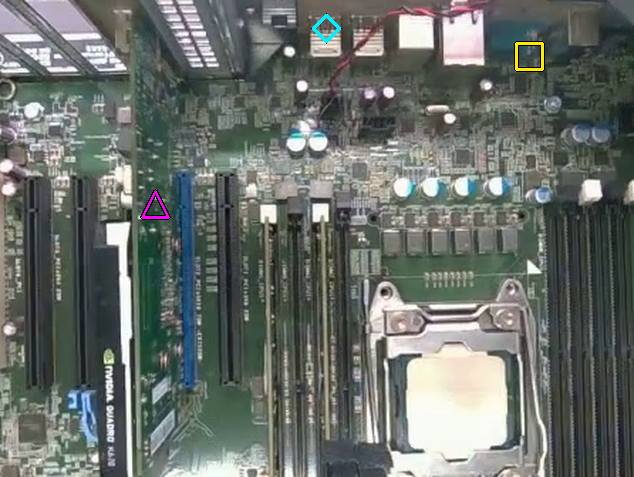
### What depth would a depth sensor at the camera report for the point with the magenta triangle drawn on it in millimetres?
Close to 194 millimeters.

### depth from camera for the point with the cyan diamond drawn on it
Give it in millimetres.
Maybe 234 millimeters.

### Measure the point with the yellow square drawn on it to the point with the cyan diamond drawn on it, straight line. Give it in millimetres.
Close to 94 millimeters.

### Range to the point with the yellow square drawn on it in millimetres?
That's 253 millimeters.

